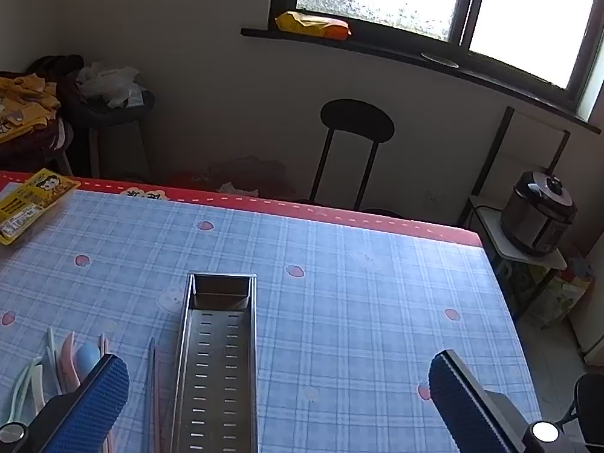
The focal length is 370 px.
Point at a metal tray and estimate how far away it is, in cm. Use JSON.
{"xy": [216, 417], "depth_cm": 40.1}
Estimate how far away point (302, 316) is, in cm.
52.7
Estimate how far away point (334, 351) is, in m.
0.488
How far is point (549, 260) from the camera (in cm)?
118.7
